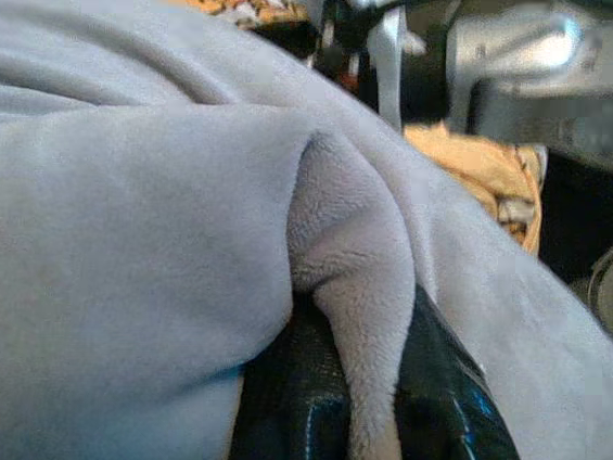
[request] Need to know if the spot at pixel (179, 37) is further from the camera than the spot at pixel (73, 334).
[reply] Yes.
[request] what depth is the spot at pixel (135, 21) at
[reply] 12.1 cm.
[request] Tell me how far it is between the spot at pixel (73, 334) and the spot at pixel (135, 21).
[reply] 9.8 cm.
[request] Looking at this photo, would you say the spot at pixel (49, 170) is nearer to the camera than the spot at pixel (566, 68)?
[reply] Yes.
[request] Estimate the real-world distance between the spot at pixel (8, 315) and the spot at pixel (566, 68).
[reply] 24.1 cm.
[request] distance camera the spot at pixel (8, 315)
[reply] 5.4 cm.
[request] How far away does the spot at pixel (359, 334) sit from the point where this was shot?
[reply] 6.3 cm.
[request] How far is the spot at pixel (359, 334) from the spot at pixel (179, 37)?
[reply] 9.7 cm.
